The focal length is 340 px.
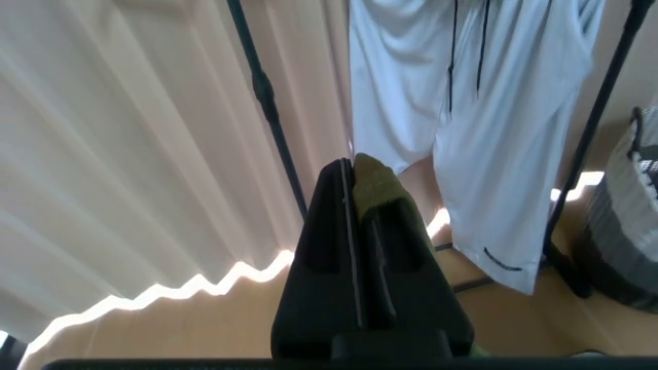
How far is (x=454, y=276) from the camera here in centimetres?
109.3

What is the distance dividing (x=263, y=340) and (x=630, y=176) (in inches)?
45.05

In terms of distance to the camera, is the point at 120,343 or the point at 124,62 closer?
the point at 124,62

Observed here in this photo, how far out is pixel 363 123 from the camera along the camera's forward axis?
32.37 inches

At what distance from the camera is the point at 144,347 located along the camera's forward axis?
114.6cm

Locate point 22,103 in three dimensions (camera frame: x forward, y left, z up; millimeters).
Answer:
(707, 640, 174)

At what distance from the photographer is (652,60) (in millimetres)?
894

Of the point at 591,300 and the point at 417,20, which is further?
the point at 591,300

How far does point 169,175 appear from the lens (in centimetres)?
91.3

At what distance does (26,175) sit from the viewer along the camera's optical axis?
0.82 meters

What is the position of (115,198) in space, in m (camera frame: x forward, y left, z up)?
(0.925, 0.578, -0.039)

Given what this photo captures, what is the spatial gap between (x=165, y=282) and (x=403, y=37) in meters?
1.13

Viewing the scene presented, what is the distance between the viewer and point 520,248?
804 mm

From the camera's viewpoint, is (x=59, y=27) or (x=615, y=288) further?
(x=615, y=288)

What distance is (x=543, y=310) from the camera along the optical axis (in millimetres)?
975

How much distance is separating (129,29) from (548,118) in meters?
0.80

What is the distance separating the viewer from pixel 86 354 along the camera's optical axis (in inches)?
46.61

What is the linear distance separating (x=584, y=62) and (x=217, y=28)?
646 mm

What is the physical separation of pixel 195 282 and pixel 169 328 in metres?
0.17

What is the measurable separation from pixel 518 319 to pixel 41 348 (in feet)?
5.37

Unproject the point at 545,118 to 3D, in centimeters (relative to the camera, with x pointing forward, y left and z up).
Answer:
(57.5, -38.5, 11.5)
